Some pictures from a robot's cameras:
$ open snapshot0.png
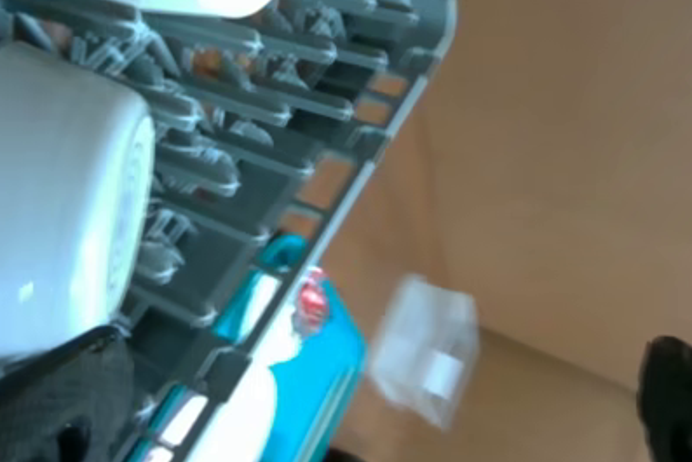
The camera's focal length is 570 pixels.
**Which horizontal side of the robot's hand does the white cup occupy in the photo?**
Left.

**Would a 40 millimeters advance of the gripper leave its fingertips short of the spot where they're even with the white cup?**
Yes.

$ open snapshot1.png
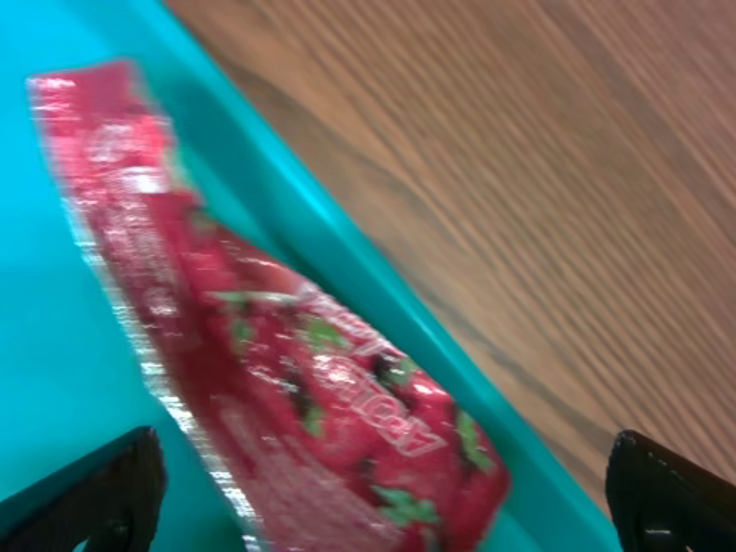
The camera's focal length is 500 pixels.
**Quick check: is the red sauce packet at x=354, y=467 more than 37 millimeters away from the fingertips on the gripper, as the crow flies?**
No.

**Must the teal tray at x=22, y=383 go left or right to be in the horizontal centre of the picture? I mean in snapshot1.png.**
Right.

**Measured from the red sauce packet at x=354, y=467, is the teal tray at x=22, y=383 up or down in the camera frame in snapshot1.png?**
Up.

